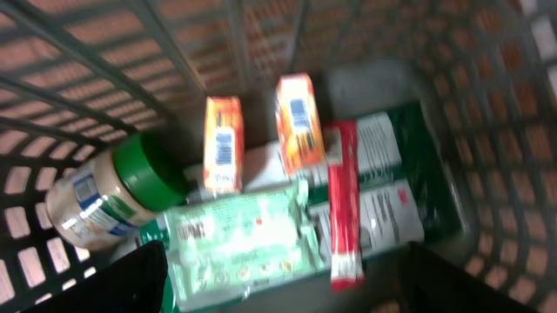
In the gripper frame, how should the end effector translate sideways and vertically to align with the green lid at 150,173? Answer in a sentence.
Shift 9.4 cm left and 2.8 cm down.
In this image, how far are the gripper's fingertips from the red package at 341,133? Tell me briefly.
Close to 19.2 cm.
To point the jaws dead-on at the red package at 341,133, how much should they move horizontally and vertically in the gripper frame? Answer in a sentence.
It's 5.8 cm right and 2.7 cm down.
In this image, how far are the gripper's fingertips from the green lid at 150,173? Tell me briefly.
Close to 14.4 cm.
